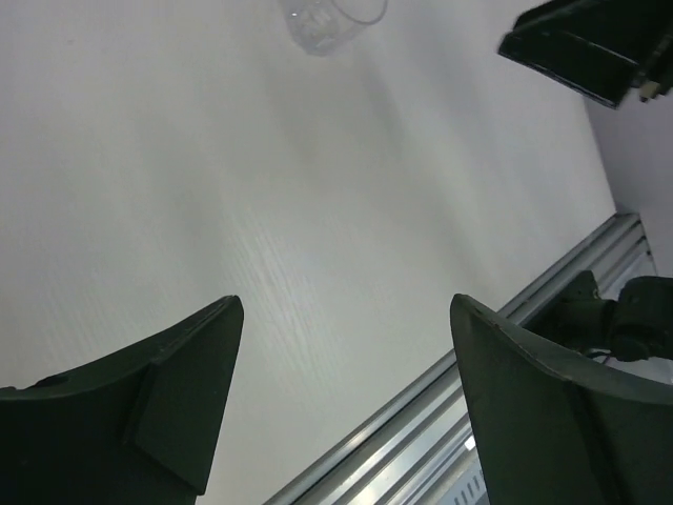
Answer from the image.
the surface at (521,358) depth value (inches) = 3.5
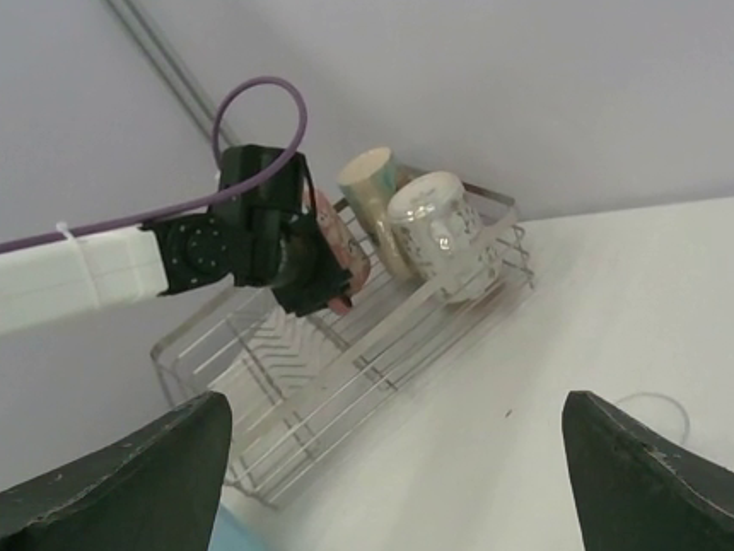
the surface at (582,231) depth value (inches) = 30.1
